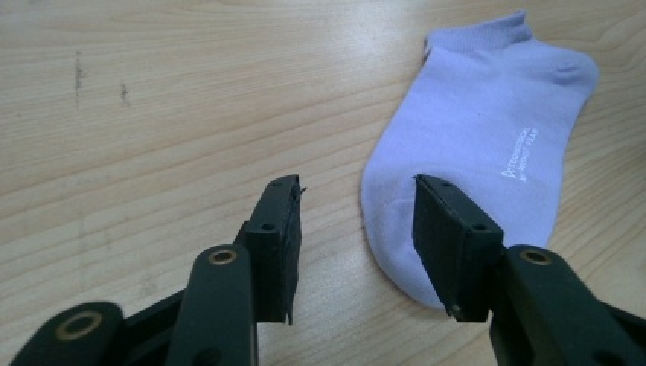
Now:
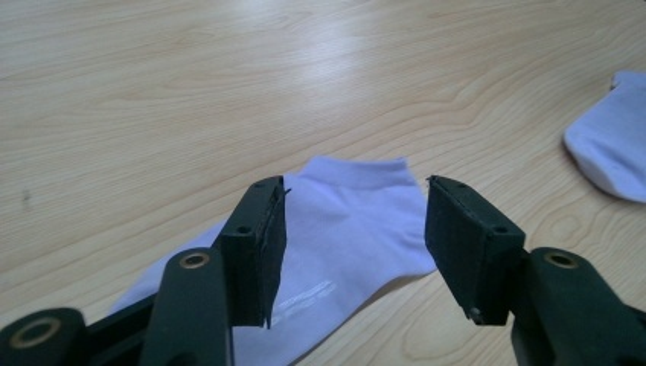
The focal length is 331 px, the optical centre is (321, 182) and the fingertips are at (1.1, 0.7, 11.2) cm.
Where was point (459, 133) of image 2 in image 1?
[611, 76]
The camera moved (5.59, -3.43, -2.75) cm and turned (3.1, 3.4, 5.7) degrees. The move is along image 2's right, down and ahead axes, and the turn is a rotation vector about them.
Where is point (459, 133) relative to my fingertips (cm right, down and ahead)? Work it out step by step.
Same point in image 1: (611, 76)
Lens distortion: small
Without the rotation = (611, 76) rotated by (-3.1, -3.4, -5.7) degrees = (563, 74)
Disparity in x = 563 - 459 = 104 px
Pixels from centre = 563 - 321 = 242 px
Depth = (focal length × move right - pixels from centre × move ahead) / disparity = (331 × 5.59 - 242 × (-2.75)) / 104 = (1850.29 - (-665.5)) / 104 = 2515.79 / 104 = 24.2 cm
Right of the camera = (x - centre x) × depth / focal length = (459 - 321) × 24.2 / 331 = 10.1 cm
Down from the camera = (y - centre y) × depth / focal length = (133 - 182) × 24.2 / 331 = -3.6 cm
From the fingertips = (right, down, depth) - fingertips = (10.1, -3.6, 24.2) - (1.1, 0.7, 11.2) = (9.0, -4.3, 13.0) cm
Between the fingers? no
